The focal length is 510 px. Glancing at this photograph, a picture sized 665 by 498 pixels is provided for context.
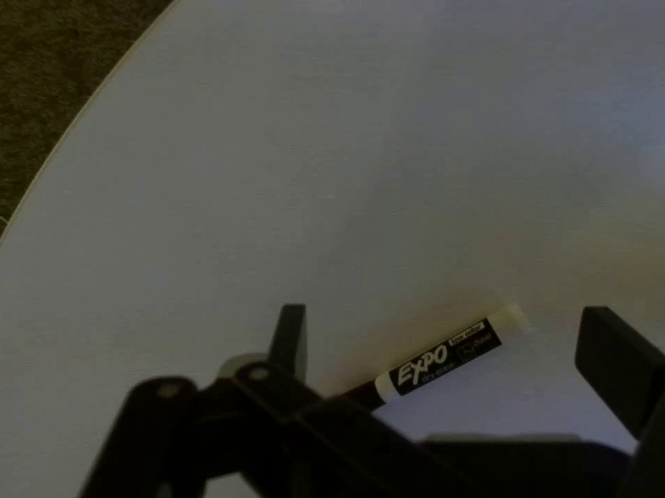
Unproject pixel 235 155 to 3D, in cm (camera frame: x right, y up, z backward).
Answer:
(-5.4, 5.3, -28.6)

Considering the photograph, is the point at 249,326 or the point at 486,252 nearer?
the point at 486,252

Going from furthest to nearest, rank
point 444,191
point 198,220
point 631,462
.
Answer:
1. point 198,220
2. point 444,191
3. point 631,462

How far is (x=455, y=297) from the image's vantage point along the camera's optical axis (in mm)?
290

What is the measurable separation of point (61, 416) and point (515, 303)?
299mm

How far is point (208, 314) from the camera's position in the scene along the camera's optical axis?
1.020 ft

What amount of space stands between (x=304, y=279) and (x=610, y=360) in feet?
0.611

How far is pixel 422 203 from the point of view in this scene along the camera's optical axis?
28.0 cm

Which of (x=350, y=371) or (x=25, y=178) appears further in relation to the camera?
(x=25, y=178)

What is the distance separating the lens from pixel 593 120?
0.260 m

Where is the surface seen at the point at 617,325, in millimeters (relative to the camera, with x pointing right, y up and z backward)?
(78, -21, -137)

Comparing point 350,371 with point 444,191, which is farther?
point 350,371

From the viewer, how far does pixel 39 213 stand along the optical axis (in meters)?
0.309

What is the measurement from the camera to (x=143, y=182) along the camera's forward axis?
29.6cm

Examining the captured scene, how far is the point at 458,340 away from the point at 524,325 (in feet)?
0.118

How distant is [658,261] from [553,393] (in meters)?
0.095

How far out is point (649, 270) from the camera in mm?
273

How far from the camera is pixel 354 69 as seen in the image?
0.268 m

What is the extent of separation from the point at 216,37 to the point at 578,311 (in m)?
0.249

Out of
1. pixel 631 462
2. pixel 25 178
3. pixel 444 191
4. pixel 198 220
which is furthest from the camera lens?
pixel 25 178

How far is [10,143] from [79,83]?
0.201m

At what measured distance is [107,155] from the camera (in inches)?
11.62

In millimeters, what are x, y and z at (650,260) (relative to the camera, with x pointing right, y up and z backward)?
(173, -6, -272)
